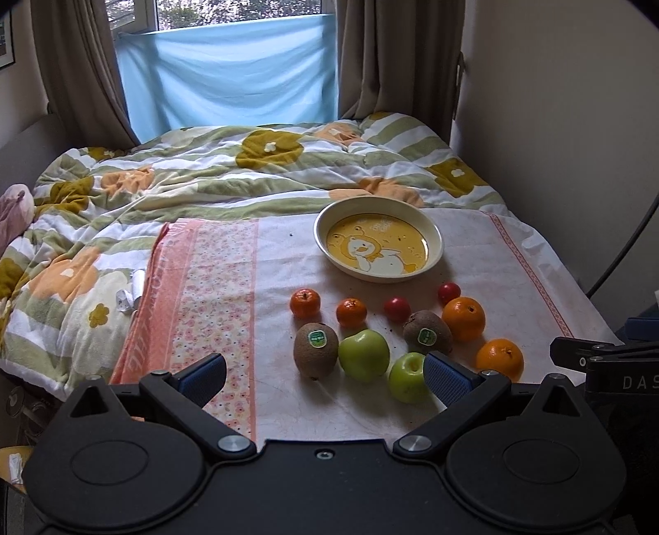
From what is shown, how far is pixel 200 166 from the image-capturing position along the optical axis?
1017mm

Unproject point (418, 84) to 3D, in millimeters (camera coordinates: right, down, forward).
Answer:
(469, -1004, 1236)

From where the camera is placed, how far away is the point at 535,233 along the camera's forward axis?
0.489 m

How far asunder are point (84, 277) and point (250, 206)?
541 millimetres

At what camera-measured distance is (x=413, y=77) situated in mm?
1167

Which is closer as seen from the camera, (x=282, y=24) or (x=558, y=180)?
(x=558, y=180)

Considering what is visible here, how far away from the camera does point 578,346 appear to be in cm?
13.4

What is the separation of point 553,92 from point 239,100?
4.792ft

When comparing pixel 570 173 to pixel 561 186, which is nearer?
pixel 570 173

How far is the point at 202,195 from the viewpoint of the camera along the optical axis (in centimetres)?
89.9

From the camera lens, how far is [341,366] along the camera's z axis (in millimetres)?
317

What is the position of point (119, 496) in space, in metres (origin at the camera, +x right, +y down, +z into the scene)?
(-0.038, 0.039, 0.037)

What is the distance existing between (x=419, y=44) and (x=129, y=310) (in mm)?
1593

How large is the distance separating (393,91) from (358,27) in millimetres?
346

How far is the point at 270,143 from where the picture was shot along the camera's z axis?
1.056 metres

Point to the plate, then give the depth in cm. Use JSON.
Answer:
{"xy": [378, 251], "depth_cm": 46.6}

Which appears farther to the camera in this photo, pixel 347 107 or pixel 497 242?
pixel 347 107

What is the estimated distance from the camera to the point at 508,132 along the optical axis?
3.250ft
